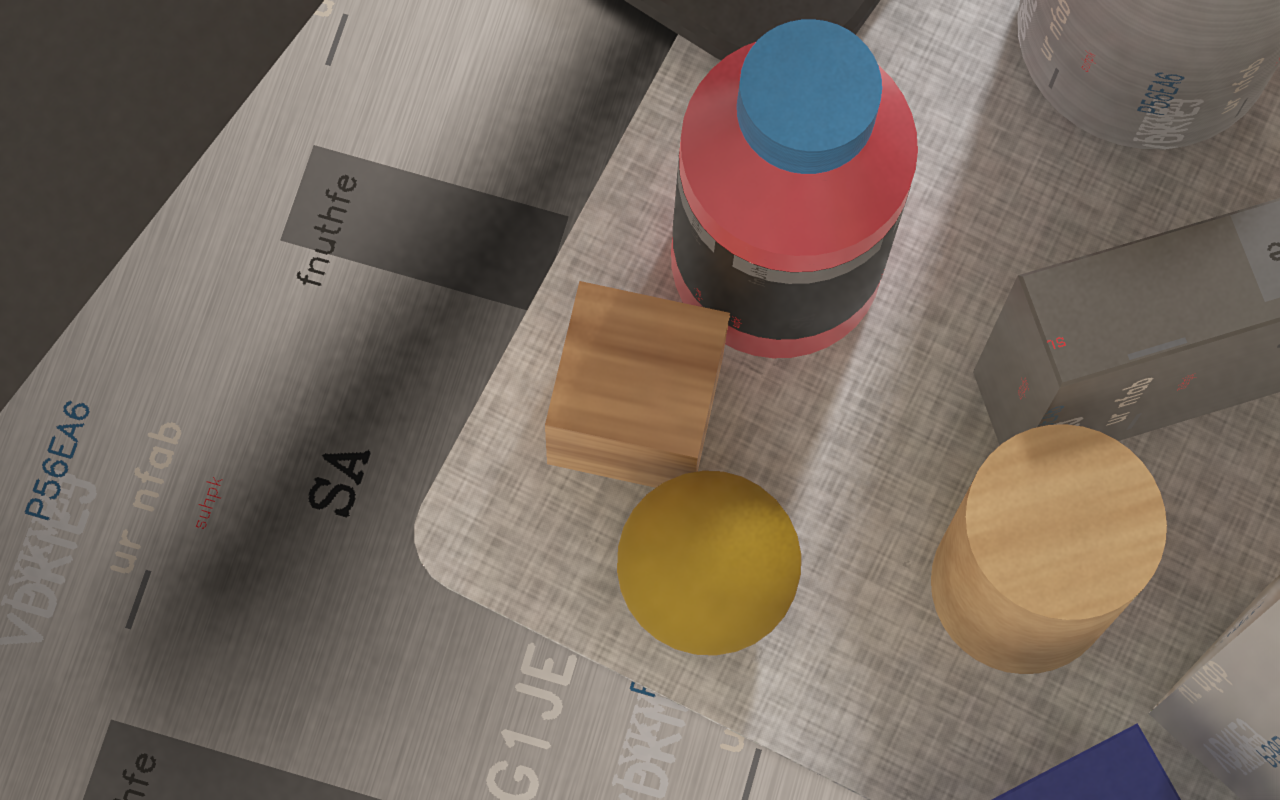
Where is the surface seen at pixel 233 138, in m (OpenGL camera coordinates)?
(-0.102, 0.066, -0.669)

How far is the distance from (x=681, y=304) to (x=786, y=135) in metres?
0.08

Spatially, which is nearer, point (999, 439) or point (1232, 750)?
point (1232, 750)

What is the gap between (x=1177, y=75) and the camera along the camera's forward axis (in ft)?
2.04

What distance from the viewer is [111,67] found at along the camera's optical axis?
49.0cm

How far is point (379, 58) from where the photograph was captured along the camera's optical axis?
26.63 inches

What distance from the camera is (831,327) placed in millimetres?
638

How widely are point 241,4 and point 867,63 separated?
0.431 feet

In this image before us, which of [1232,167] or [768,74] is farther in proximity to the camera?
[1232,167]

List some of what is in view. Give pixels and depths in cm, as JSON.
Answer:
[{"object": "block", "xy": [634, 386], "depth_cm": 61.5}, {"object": "ball", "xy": [709, 563], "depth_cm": 59.5}]

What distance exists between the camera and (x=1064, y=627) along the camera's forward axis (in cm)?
58.0

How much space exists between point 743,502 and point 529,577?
0.06 metres

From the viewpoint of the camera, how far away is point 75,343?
2.143 feet

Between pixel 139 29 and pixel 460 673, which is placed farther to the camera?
pixel 460 673

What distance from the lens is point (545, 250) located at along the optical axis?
66.2 cm

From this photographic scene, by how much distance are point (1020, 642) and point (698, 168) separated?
5.10 inches

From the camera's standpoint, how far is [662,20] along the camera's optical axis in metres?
0.67

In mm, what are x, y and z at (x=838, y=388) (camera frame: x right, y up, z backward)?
(49, 3, -651)
